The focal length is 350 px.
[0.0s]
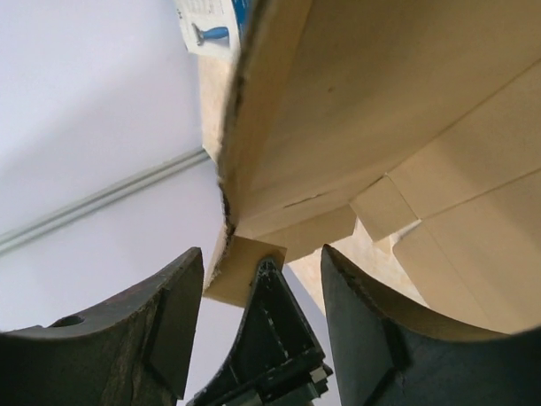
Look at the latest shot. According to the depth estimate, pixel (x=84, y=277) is 728 mm from the camera.
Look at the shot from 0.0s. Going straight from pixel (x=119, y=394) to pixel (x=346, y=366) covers 67 mm.
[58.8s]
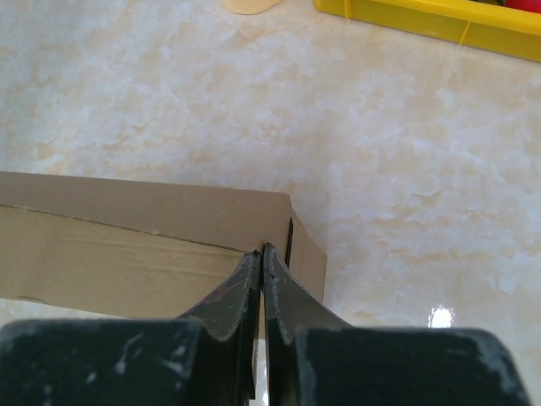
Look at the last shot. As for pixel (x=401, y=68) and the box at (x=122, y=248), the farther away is pixel (x=401, y=68).
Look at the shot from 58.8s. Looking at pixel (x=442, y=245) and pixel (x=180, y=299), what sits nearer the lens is pixel (x=180, y=299).
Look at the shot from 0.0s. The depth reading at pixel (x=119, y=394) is 63 mm.
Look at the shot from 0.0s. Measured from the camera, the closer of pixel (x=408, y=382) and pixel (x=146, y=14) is pixel (x=408, y=382).
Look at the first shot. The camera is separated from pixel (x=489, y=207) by 273 mm.
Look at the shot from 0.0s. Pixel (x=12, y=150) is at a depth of 579 mm.
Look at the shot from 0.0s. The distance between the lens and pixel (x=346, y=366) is 104 mm.
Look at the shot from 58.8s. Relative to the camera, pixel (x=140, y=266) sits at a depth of 199 mm.
